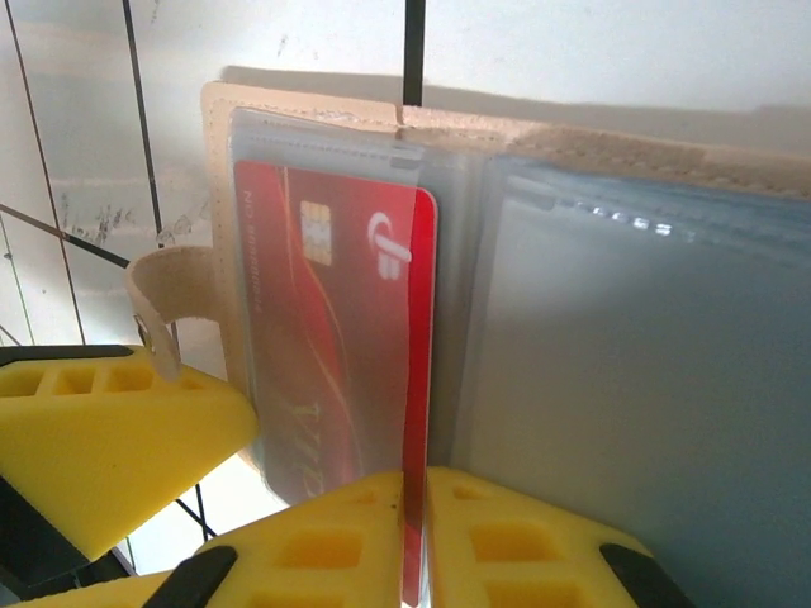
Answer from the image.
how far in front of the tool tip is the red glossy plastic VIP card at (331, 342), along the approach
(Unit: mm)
Approximately 15 millimetres.
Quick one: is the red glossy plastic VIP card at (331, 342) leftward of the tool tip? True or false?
True.
